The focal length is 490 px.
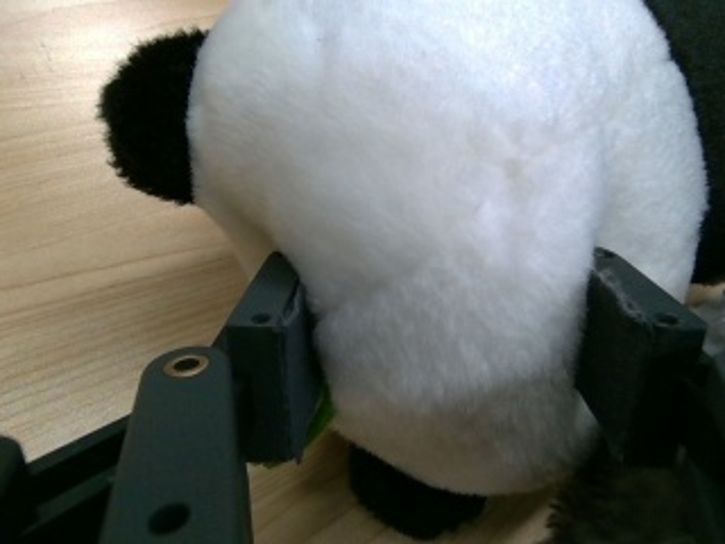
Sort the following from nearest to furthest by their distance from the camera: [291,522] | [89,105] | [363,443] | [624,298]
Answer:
[624,298]
[363,443]
[291,522]
[89,105]

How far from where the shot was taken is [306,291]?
0.285ft

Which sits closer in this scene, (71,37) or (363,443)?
(363,443)

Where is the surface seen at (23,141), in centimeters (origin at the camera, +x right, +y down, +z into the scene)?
(-11.3, -4.4, 17.0)

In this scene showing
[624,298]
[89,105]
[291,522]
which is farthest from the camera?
[89,105]

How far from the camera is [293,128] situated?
93 millimetres

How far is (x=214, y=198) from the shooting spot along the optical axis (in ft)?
0.330

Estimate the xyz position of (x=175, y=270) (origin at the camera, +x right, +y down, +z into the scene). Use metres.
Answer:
(-0.059, 0.000, 0.158)

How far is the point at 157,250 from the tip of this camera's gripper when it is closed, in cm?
9.6

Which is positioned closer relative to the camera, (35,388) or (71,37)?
(35,388)

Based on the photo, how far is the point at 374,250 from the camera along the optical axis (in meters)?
0.090

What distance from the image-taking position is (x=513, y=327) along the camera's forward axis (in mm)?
88

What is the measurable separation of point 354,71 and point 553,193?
0.042 meters

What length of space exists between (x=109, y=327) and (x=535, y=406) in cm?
11.7

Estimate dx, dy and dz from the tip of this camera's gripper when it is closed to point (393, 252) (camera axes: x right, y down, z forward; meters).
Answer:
(-0.011, -0.006, -0.022)

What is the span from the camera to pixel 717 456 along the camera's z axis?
0.200 feet

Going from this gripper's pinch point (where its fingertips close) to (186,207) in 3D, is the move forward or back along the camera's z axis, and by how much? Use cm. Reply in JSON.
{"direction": "forward", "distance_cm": 6.2}

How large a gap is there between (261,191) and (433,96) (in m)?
0.035

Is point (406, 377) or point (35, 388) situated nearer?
point (406, 377)

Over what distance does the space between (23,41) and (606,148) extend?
0.214 m

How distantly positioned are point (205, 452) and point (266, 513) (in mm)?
84

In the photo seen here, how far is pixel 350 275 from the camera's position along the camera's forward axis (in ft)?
0.269

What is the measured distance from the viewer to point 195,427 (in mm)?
58

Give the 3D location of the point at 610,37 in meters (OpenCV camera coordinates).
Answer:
(0.050, -0.047, 0.095)

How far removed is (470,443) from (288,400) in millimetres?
41

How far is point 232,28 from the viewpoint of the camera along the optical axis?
89 millimetres

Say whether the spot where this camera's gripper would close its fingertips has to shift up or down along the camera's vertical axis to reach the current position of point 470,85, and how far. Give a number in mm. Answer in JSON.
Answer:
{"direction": "up", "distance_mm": 35}
